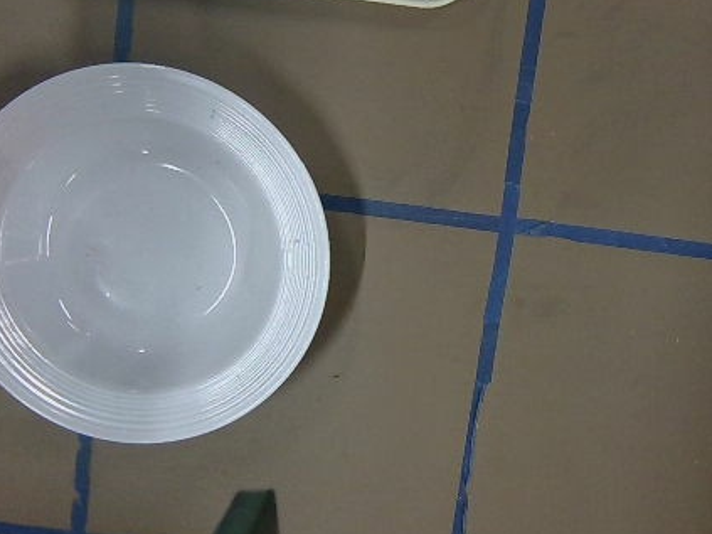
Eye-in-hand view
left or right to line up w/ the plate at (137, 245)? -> left
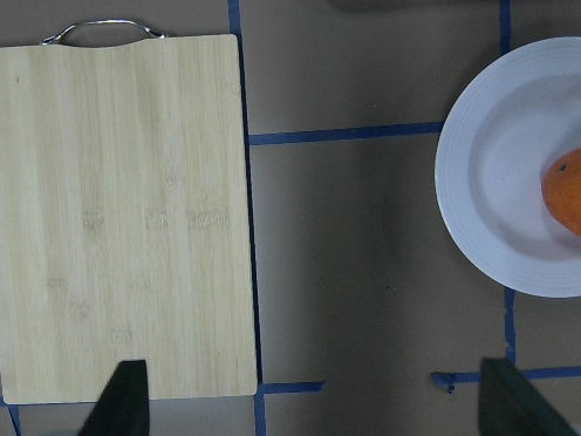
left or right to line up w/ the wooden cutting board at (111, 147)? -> left
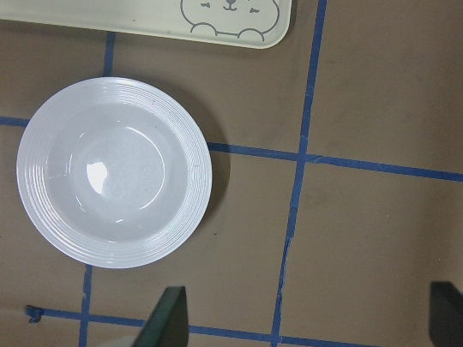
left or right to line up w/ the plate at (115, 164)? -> left
